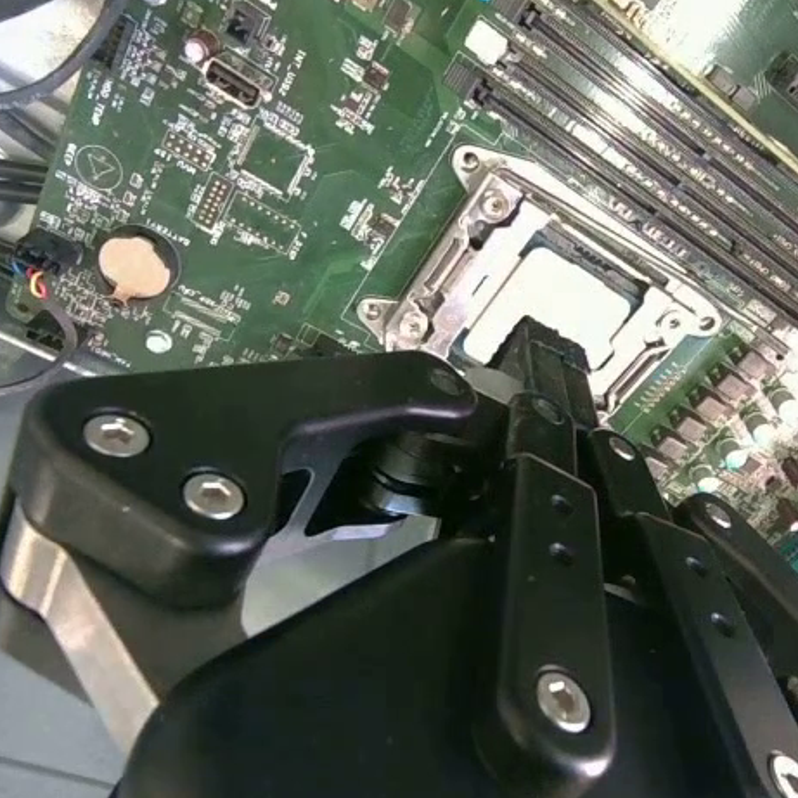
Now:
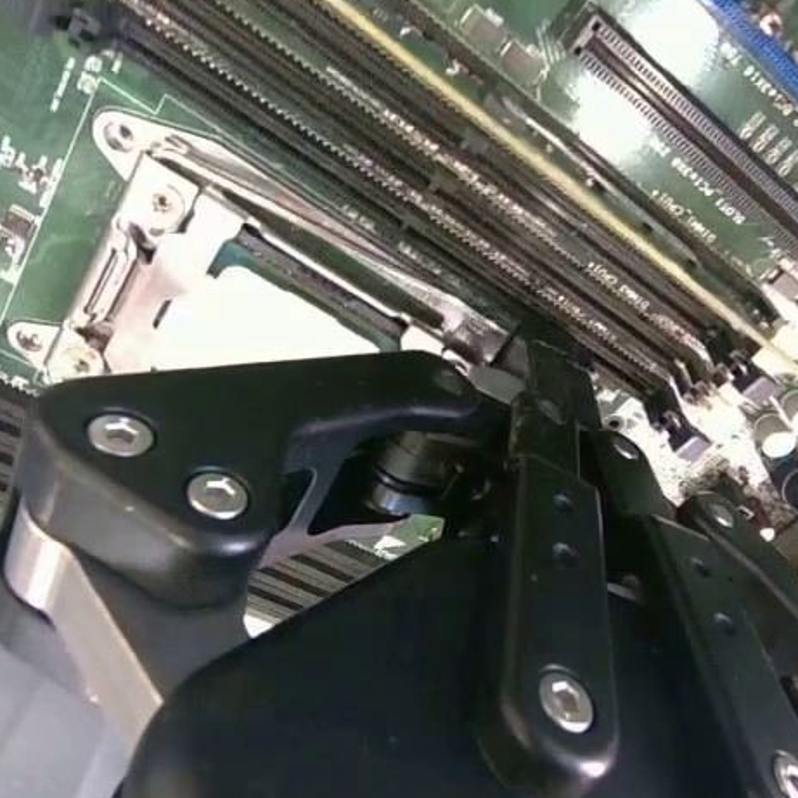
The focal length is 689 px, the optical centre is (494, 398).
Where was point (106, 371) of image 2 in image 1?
[428, 332]
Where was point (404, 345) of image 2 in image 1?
[645, 299]
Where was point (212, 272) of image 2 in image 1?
[521, 253]
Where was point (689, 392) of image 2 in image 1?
out of view
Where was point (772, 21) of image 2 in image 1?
out of view
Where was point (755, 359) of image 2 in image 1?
out of view
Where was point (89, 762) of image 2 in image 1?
hidden
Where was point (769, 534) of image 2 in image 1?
out of view
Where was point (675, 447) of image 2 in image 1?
out of view
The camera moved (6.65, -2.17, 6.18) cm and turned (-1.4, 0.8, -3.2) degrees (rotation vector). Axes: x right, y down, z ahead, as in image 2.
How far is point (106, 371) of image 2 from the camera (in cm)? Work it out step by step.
In image 1: (428, 332)
Lens distortion: small
With the camera's turn undone = (428, 332) rotated by (1.4, -0.8, 3.2) degrees = (422, 311)
Disparity in x = 422 - 106 = 316 px
Pixels from centre = 422 - 494 = -72 px
Depth = (focal length * move right - pixels from centre * move ahead) / disparity = (689 * 6.65 - (-72) * 6.18) / 316 = (4581.85 - (-444.96)) / 316 = 5026.81 / 316 = 15.9 cm
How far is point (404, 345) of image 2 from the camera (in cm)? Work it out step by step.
In image 1: (645, 299)
Lens distortion: small
With the camera's turn undone = (645, 299) rotated by (1.4, -0.8, 3.2) degrees = (641, 290)
Disparity in x = 641 - 404 = 237 px
Pixels from centre = 641 - 494 = 147 px
Depth = (focal length * move right - pixels from centre * move ahead) / disparity = (689 * 6.65 - 147 * 6.18) / 237 = (4581.85 - 908.46) / 237 = 3673.39 / 237 = 15.5 cm
